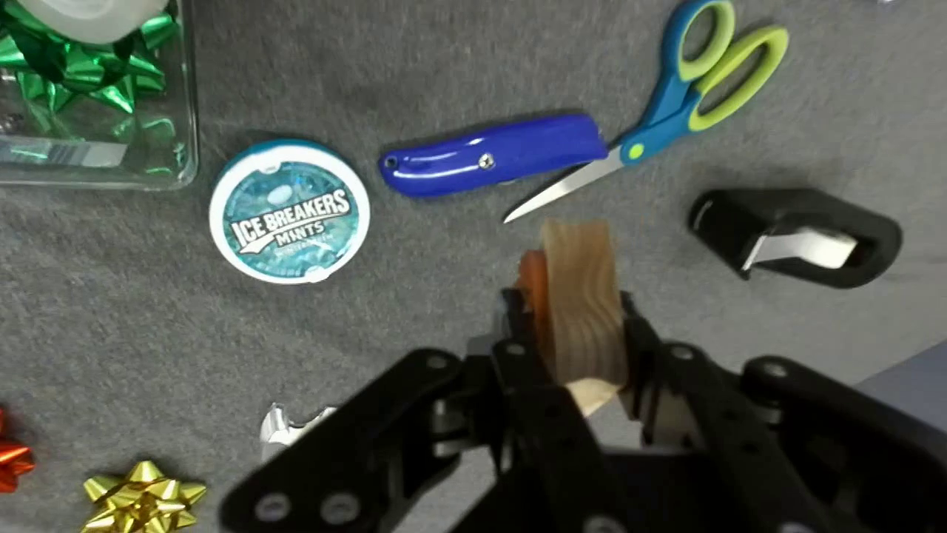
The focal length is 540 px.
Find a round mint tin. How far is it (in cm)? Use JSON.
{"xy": [291, 215], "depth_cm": 27.6}
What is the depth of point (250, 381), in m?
0.342
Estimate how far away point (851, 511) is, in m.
0.104
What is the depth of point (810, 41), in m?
0.360
